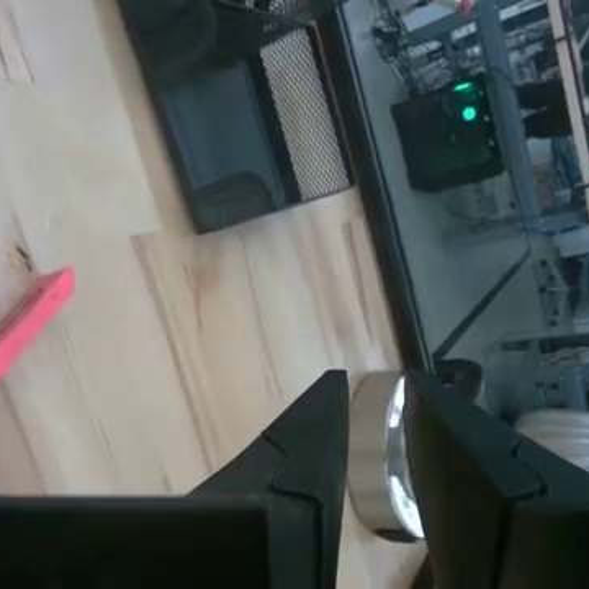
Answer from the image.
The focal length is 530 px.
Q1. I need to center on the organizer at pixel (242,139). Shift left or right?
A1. left

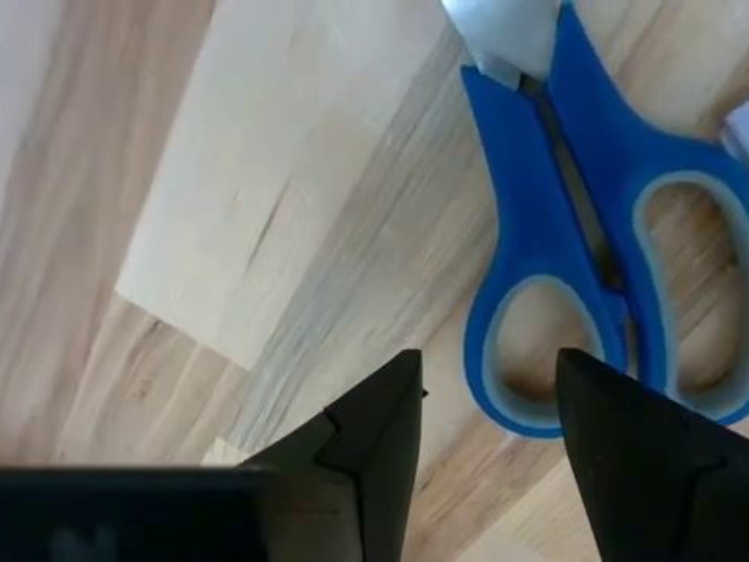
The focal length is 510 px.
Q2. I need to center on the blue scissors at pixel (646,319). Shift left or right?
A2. right

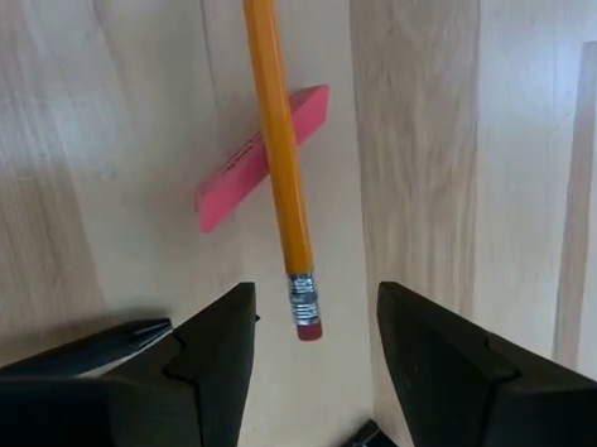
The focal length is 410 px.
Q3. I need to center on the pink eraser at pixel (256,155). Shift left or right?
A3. left

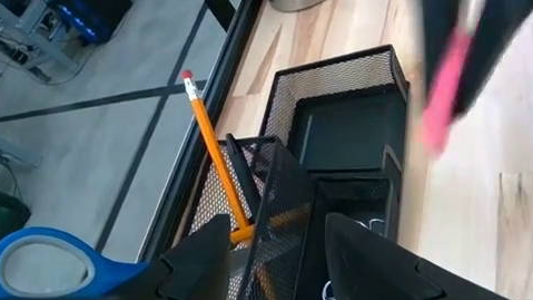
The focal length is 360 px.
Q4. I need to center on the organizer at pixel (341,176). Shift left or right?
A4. right

